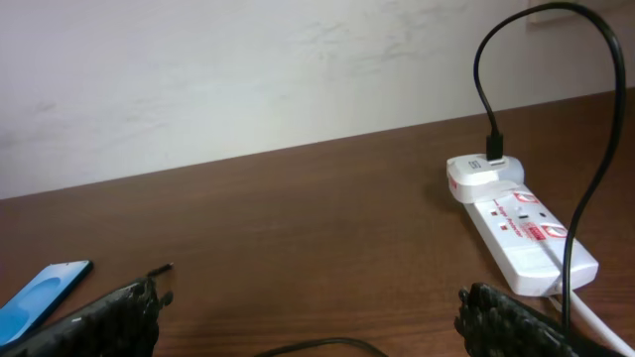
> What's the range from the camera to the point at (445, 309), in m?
Depth: 0.269 meters.
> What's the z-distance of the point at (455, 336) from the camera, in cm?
24.7 centimeters.
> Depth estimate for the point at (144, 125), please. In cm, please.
It's roughly 63.0 centimeters from the lens.
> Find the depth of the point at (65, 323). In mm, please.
Roughly 65 millimeters.
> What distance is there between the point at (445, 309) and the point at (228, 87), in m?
Around 0.500 meters, point to point.
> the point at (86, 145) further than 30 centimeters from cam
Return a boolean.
True
